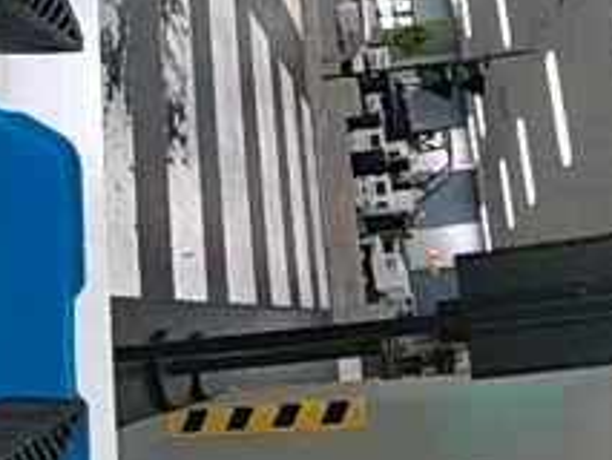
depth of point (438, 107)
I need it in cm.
It's roughly 680.9 cm from the lens.
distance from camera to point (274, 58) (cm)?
Approximately 511.6 cm.
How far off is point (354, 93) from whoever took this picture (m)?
Estimated at 6.860 m.
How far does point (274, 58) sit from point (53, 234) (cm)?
It's about 484.3 cm.
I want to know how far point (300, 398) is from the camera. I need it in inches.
Approximately 99.0 in.
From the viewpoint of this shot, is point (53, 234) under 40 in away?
Yes
